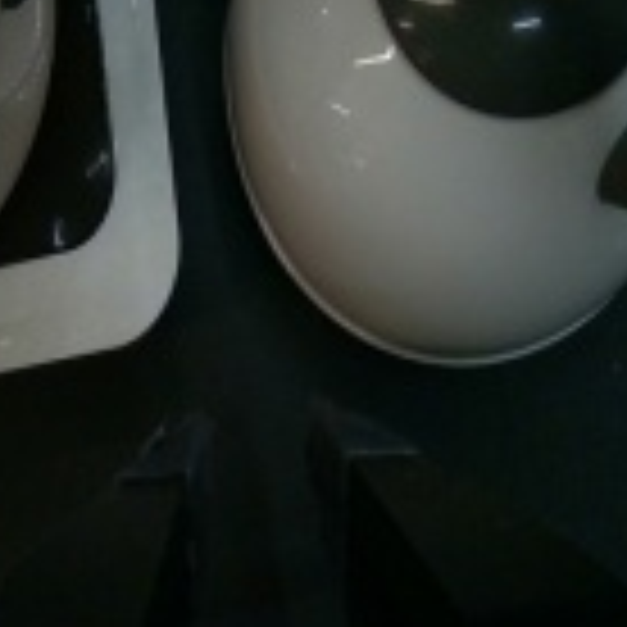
So how far away from us is the spot at pixel (61, 320) in this picture? Tell me briefly.
The spot at pixel (61, 320) sits about 17.3 cm away.
Depth to the white pot at (479, 52), please. Tell me briefly.
Roughly 14.9 cm from the viewpoint.
Please tell me the depth of the spot at pixel (533, 2) as seen from the camera. Tell me briefly.
Roughly 14.5 cm from the viewpoint.
Please compute the straight-line distance between the spot at pixel (343, 2) and the white pot at (479, 52). Tell me briefly.
Around 2.9 cm, point to point.
Which sits closer to the camera, the spot at pixel (93, 152) or the spot at pixel (452, 52), in this frame? Tell me briefly.
The spot at pixel (452, 52) is closest.
